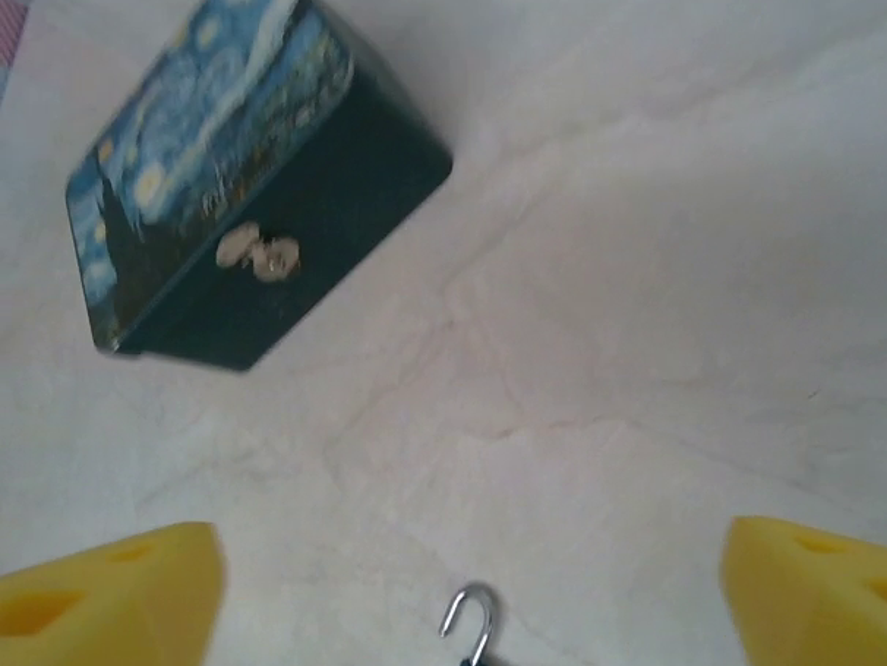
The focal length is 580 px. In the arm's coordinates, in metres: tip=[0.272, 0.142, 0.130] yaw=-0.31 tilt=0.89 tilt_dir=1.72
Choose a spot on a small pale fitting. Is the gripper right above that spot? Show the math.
Small pale fitting: pixel (259, 253)
Where the gripper would land: (642, 530)
Error right in the image ≈ -0.138 m
Error up in the image ≈ 0.114 m
Image right, in the arm's axes = (cos(yaw), sin(yaw)) = (cos(-0.31), sin(-0.31)) = (0.952, -0.305)
Image up, in the arm's axes = (-sin(yaw), cos(yaw)) = (0.305, 0.952)
Move = error right * image right + error up * image up = -0.138 * (0.952, -0.305) + 0.114 * (0.305, 0.952) = (-0.097, 0.151) m
New position = tip + move = (0.272, 0.142) + (-0.097, 0.151) = (0.175, 0.293) m
Length of the move = sqrt((-0.097)^2 + 0.151^2) = 0.179 m
Lined up (within 0.02 m)? 0.179 >= 0.02, so no
